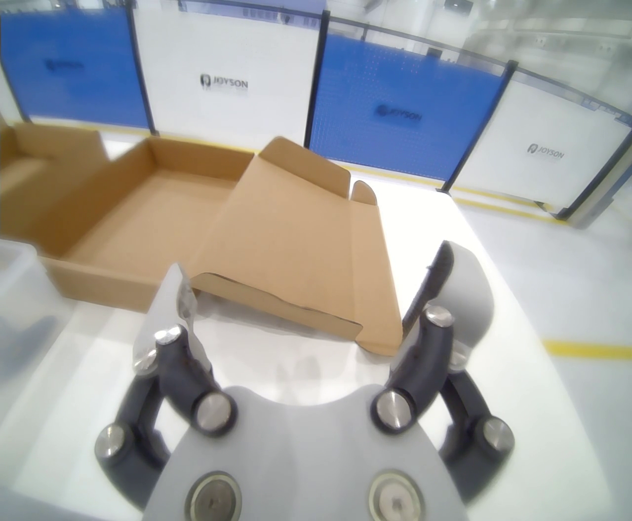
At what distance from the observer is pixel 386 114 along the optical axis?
6.625 ft

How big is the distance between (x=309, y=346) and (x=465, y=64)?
2.478m

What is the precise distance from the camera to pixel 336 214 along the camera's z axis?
43.9 cm

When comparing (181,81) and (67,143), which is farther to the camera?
(181,81)

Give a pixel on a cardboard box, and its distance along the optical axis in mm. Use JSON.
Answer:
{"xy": [147, 211], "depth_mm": 393}

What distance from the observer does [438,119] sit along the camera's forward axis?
2.037m

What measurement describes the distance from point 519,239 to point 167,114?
348.2 centimetres

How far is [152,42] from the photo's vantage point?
5.703 feet

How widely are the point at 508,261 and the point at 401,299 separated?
214.7 cm

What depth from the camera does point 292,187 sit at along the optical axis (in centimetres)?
43.4

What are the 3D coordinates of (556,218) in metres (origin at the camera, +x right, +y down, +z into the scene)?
(2.877, -0.375, 2.578)

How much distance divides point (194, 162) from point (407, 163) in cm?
232.4

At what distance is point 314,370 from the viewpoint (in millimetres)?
260

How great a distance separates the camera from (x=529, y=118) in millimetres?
1977

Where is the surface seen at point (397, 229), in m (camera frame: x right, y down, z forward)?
(0.173, -0.043, 0.469)

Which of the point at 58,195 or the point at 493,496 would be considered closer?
the point at 493,496

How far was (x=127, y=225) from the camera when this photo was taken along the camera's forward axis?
0.366 meters
